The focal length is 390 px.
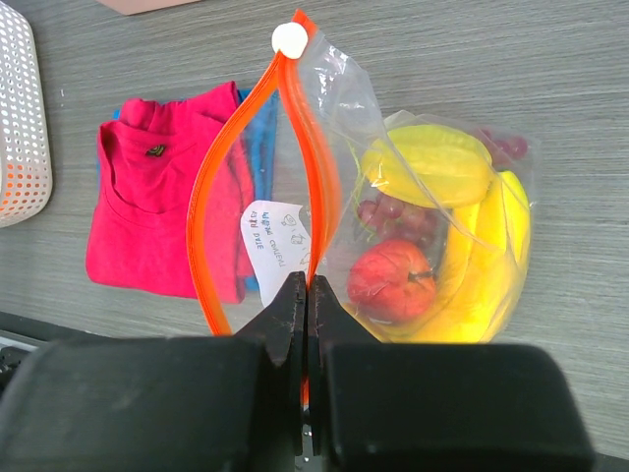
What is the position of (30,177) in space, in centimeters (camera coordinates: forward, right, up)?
(51.0, -38.2, 7.8)

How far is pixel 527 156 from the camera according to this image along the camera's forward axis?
32.0 cm

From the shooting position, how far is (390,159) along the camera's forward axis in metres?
0.283

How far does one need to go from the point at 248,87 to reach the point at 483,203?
0.280 m

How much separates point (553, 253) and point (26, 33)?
2.323 feet

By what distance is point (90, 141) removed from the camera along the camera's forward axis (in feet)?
1.707

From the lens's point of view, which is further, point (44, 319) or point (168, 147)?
point (44, 319)

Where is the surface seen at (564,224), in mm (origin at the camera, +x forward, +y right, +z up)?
(311, 203, 9)

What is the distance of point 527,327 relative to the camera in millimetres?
322

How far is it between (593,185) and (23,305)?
741 millimetres

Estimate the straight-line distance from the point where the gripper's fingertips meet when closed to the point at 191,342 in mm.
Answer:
115

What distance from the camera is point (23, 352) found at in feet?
1.884

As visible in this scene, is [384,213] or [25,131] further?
[25,131]

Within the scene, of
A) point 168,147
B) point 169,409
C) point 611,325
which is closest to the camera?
point 169,409

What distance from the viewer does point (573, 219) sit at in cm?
30.8

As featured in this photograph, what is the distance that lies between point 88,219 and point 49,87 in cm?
21.0

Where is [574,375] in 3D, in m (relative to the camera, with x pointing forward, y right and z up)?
(0.310, 0.211, -0.114)

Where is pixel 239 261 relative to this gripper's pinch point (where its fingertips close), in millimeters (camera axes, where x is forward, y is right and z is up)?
(241, -75, -8)

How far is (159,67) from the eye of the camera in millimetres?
472

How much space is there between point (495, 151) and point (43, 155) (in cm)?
57.2

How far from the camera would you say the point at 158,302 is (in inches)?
18.81

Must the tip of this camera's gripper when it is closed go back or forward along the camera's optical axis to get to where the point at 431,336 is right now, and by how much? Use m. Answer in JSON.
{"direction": "forward", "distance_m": 0.149}

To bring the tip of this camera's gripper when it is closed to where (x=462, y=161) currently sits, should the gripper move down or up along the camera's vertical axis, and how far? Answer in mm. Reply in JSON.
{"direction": "up", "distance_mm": 72}

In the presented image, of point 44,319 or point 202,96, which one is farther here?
point 44,319

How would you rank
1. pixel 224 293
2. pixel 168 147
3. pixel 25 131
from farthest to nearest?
pixel 25 131 → pixel 168 147 → pixel 224 293

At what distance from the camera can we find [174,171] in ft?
1.370

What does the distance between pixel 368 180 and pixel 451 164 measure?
6.2 centimetres
